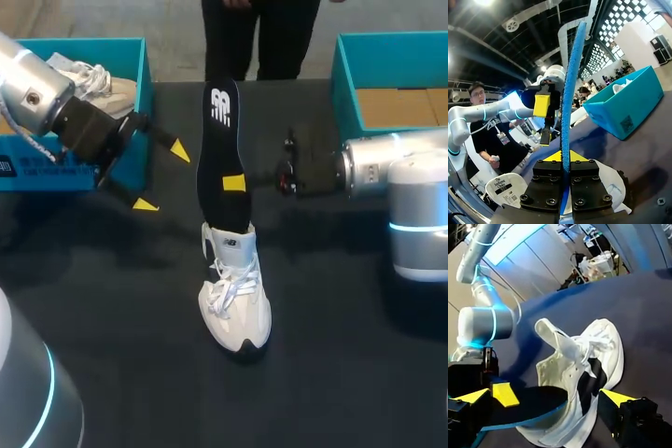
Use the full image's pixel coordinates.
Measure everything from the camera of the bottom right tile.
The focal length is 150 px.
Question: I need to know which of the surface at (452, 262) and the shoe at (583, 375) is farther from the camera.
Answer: The surface at (452, 262)

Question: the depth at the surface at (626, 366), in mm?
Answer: 274mm

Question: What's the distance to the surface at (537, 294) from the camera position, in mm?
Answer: 2445mm

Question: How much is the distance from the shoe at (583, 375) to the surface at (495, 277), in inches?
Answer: 86.9in

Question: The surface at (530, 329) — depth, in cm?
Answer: 66.4cm

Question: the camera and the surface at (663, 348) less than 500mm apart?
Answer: Yes

